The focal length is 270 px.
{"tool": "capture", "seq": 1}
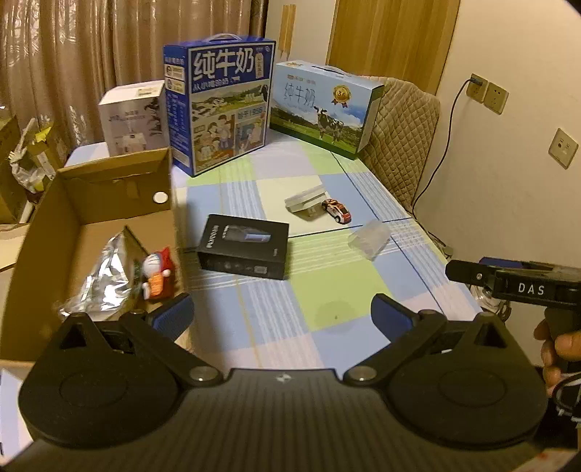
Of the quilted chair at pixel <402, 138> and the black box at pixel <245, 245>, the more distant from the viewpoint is the quilted chair.
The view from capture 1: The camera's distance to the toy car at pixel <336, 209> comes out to 51 centimeters.
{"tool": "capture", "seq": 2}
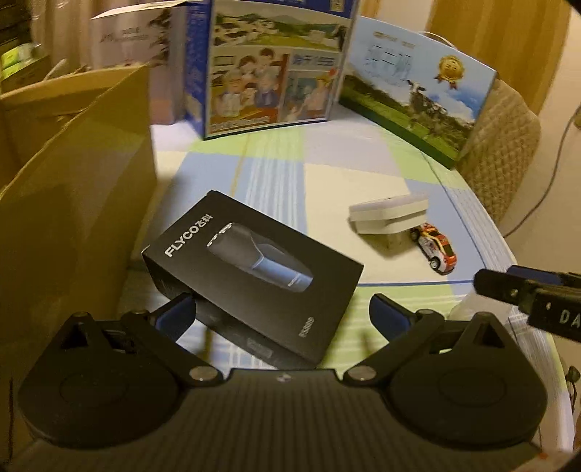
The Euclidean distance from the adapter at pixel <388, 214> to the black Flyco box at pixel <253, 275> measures 12 centimeters.
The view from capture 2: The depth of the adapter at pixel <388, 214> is 21 centimeters.
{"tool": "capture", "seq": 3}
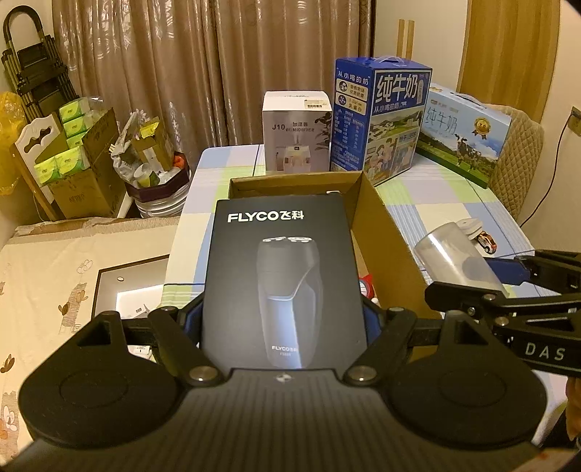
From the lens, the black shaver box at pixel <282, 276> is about 13 centimeters away.
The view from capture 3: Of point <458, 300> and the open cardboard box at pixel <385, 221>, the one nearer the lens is point <458, 300>.
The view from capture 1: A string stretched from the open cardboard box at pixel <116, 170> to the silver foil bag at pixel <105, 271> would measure 18 centimeters.
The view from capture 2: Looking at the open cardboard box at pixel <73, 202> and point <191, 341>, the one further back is point <191, 341>.
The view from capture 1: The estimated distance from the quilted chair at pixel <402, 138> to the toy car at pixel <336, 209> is 59 centimeters.
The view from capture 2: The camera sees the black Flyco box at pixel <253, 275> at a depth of 15 centimeters.
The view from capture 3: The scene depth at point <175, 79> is 129 centimeters.
